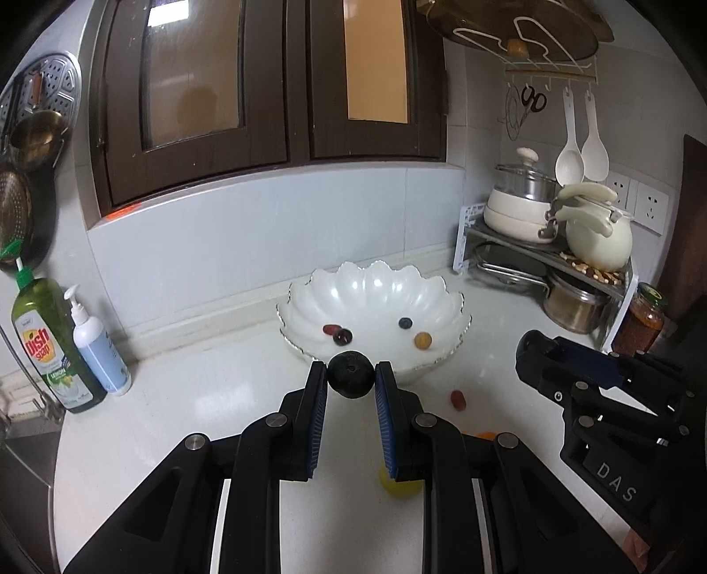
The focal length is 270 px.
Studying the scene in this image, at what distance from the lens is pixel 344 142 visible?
47.4 centimetres

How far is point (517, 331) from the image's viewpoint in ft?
1.421

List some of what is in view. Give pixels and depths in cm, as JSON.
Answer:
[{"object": "bowl", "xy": [374, 282], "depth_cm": 51.3}, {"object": "round dark fruit", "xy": [350, 374], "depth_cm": 11.8}, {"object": "table", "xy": [177, 418], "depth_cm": 29.3}]

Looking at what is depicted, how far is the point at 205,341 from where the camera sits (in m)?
0.433

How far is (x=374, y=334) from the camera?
437 mm

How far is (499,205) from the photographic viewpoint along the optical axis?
470 mm

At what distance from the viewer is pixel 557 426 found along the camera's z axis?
25.7cm

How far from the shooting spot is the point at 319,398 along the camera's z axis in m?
0.092

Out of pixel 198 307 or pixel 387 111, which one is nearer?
pixel 198 307

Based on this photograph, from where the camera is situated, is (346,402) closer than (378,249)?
Yes

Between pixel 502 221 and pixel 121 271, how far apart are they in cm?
69.9

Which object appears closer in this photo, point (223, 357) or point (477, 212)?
point (223, 357)

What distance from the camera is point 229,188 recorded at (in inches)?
14.27

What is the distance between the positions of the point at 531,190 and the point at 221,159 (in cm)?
57.6

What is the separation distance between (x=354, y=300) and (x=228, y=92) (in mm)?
459

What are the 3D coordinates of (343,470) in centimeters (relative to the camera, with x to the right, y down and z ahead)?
(-0.8, 18.3, 25.0)

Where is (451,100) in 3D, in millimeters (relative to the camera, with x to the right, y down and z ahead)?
(248, -493, 501)

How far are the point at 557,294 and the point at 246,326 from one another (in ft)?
1.985
